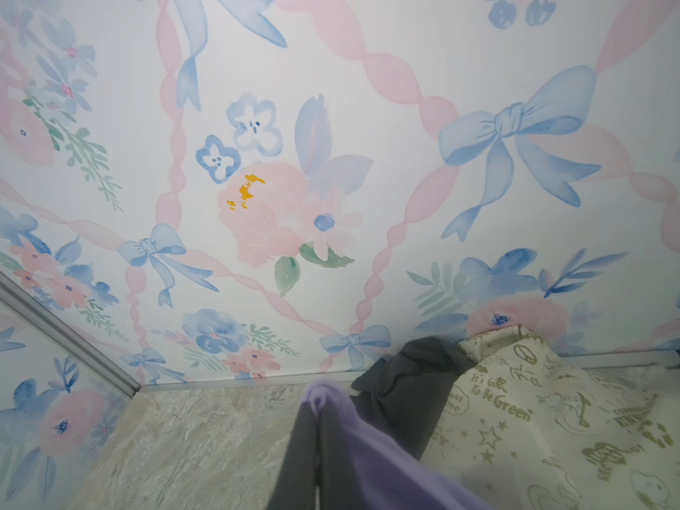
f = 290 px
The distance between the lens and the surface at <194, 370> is 70.3 centimetres.
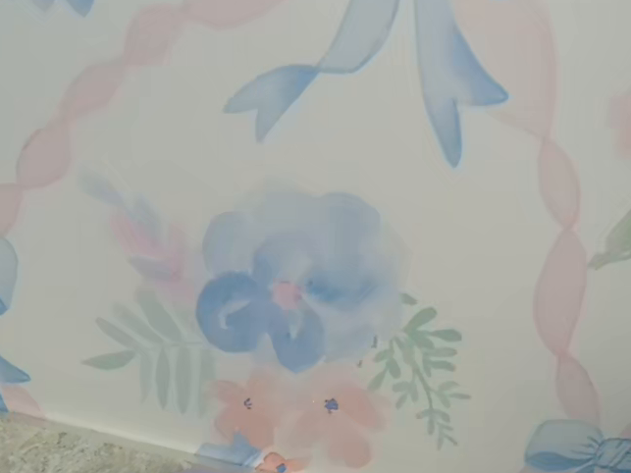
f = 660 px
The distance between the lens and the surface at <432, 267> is 49.6 centimetres.
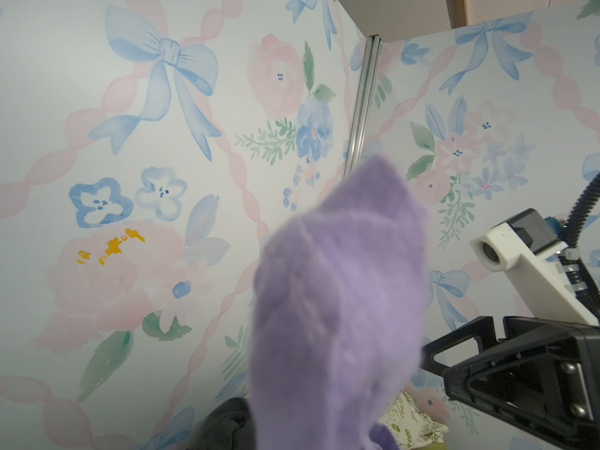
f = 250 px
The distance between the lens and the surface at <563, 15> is 49.0 centimetres.
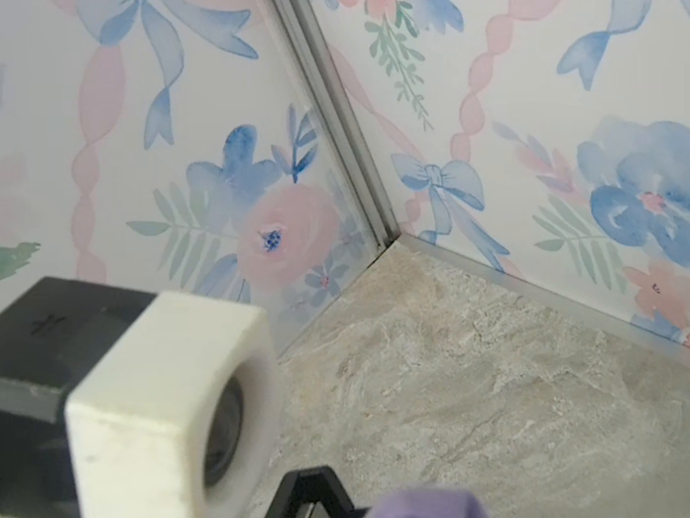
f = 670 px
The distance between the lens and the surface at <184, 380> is 10.5 centimetres.
